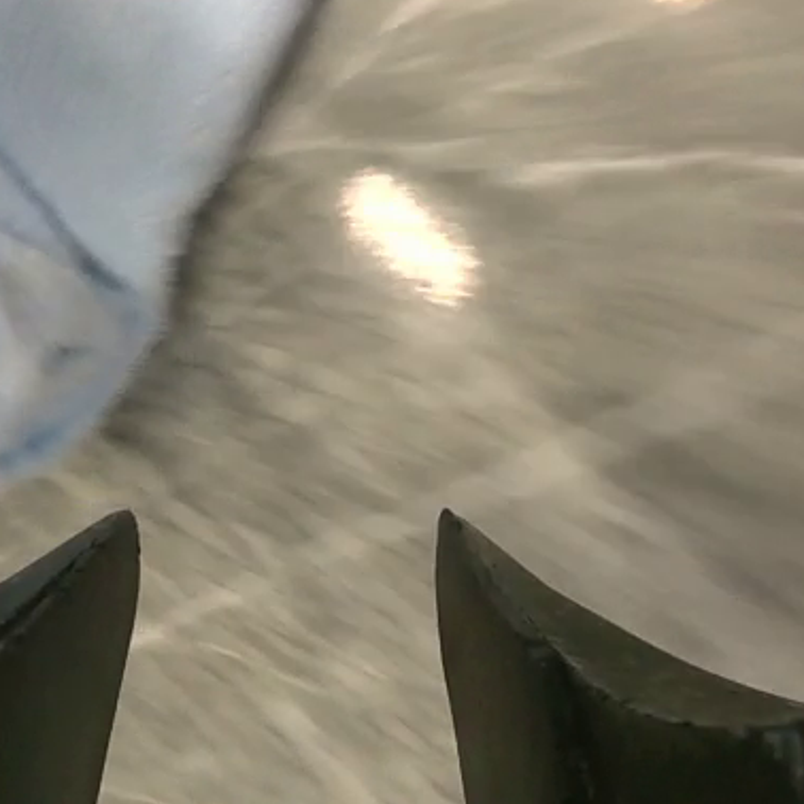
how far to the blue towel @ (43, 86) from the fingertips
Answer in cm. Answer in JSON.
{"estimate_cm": 17.1}

